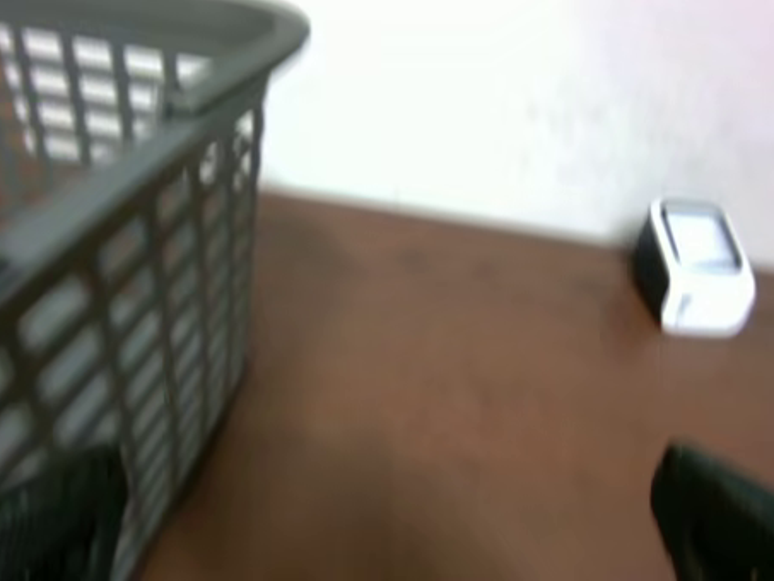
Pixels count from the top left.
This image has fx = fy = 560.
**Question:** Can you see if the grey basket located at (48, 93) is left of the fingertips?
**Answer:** Yes.

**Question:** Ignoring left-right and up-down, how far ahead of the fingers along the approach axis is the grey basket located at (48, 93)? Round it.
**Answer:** Roughly 32 cm.

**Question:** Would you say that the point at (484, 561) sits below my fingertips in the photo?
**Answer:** Yes.

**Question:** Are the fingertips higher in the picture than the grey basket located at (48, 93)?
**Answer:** No.

